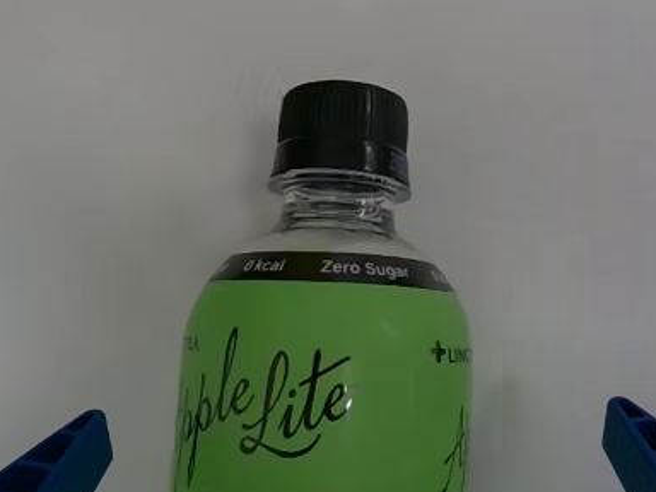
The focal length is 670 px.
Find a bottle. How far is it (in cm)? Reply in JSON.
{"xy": [313, 487], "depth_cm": 11.6}
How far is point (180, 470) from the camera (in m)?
0.130
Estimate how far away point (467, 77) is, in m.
0.190
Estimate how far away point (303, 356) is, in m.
0.119
